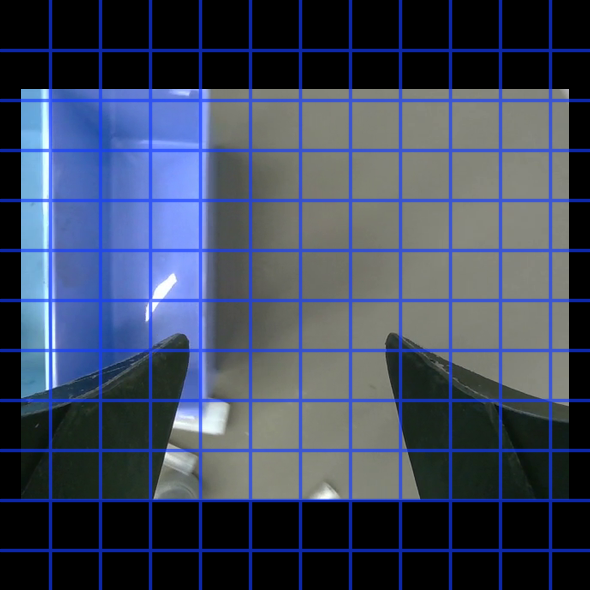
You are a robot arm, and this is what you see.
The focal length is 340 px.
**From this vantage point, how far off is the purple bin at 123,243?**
approx. 9.1 inches

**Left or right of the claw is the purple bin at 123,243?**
left

